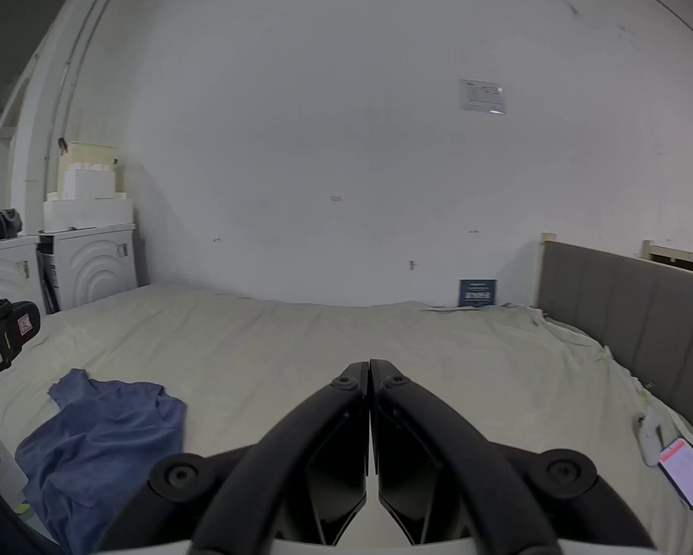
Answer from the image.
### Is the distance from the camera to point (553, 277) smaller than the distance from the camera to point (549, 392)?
Nope.

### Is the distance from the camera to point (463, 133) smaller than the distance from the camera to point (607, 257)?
Nope.

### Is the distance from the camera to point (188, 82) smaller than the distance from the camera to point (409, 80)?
Nope.

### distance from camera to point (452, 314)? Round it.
Looks like 101 cm.

